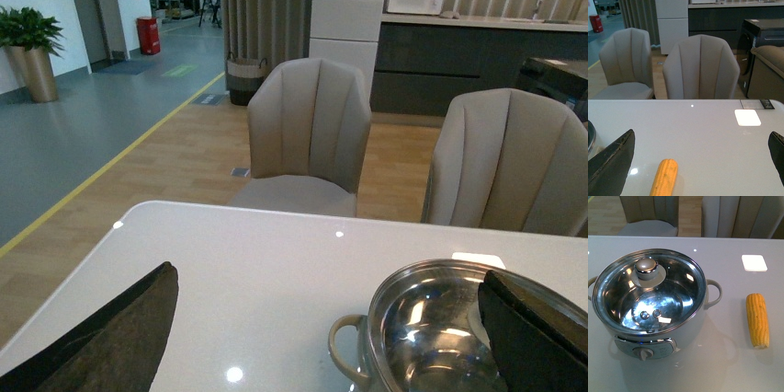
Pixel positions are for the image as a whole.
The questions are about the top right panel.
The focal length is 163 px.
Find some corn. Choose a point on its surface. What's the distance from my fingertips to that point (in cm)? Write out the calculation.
Where the fingertips would meet: at (700, 136), depth ≈ 10.0 cm
Corn: at (664, 177), depth ≈ 38.0 cm
Ahead = object depth − fingertip depth = 38.0 − 10.0 = 28.0 cm
Right of the fingertips ≈ -6.3 cm
Down from the fingertips ≈ 15.8 cm
Straight-line distance = √(ahead² + right² + down²) = √(28.0² + (-6.3)² + 15.8²) = 32.8 cm
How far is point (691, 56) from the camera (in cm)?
100.3
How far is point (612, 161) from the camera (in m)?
0.07
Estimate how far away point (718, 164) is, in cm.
48.4
